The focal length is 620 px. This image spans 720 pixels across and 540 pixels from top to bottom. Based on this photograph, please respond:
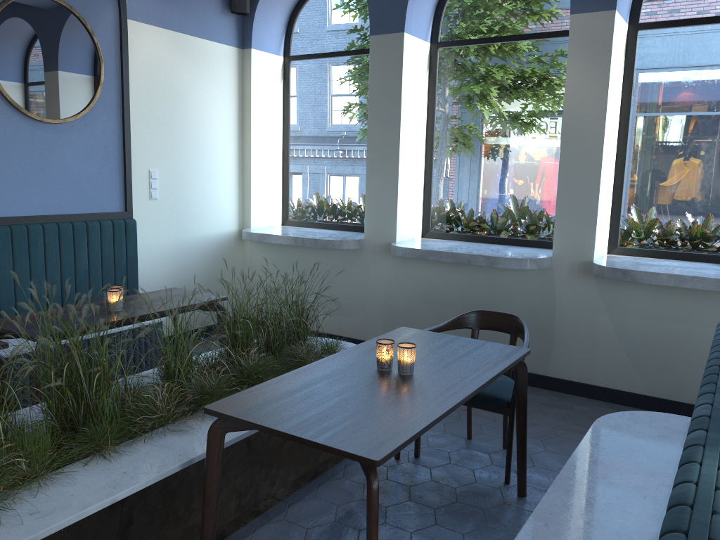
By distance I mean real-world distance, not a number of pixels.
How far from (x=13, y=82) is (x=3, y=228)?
960 millimetres

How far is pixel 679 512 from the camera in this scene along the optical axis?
117cm

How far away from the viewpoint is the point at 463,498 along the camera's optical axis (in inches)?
121

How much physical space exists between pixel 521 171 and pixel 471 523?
10.2 ft

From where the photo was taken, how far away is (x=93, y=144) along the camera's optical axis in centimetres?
466

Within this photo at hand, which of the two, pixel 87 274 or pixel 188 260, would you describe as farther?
pixel 188 260

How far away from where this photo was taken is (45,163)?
4361mm

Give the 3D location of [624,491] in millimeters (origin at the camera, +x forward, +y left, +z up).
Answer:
(2261, -960, -802)

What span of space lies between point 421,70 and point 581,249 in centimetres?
206

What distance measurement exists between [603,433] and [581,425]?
1.31 meters

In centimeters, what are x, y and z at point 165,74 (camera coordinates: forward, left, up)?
(515, 161, 162)

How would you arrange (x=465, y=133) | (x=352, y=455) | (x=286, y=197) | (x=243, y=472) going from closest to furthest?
(x=352, y=455) → (x=243, y=472) → (x=465, y=133) → (x=286, y=197)

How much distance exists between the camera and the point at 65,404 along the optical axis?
231 cm

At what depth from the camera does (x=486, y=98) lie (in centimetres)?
518

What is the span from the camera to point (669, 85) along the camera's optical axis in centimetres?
446

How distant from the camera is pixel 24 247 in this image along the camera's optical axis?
4218mm

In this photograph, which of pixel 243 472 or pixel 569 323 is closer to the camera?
pixel 243 472

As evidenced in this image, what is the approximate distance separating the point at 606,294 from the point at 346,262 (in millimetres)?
2181

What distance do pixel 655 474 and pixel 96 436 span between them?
2142mm

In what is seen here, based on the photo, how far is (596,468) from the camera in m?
2.43

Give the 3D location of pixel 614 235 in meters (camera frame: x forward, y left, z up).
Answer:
(4.75, -1.94, 0.26)

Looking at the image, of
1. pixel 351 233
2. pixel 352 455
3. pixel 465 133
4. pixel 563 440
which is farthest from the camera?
pixel 351 233
